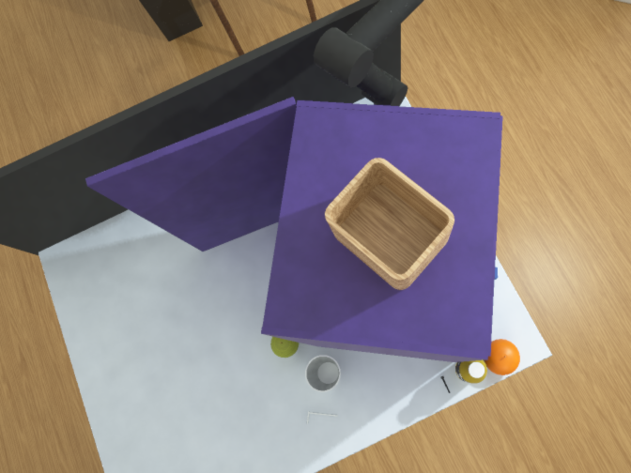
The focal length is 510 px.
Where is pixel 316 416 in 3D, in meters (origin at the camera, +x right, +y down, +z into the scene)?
(0.004, 0.409, 1.163)

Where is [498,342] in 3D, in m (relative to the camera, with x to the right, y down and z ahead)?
(0.397, 0.230, 1.080)

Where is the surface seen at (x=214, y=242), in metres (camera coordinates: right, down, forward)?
(-0.245, 0.015, 1.272)

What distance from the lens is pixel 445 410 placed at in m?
1.934

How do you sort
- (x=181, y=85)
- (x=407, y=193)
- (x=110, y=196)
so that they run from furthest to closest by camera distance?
(x=181, y=85)
(x=110, y=196)
(x=407, y=193)

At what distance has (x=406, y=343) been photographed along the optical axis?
27.46 inches

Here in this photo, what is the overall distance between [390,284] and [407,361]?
0.499 meters

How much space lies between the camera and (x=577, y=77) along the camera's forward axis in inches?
85.59

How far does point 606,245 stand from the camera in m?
1.980

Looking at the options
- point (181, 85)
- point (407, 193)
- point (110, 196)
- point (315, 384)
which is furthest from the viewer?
point (315, 384)

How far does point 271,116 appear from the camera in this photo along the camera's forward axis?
0.831 m

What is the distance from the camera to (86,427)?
2156 mm

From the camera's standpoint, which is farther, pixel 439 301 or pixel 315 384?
pixel 315 384

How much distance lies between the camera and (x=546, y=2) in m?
2.289

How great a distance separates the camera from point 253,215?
47.05 inches

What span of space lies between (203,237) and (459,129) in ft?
2.240

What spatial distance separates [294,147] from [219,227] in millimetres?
451

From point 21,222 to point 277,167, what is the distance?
646mm

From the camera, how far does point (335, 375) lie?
1.173 meters

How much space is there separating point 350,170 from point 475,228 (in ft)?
0.675

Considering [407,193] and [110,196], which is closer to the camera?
[407,193]

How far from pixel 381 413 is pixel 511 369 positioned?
11.92 inches
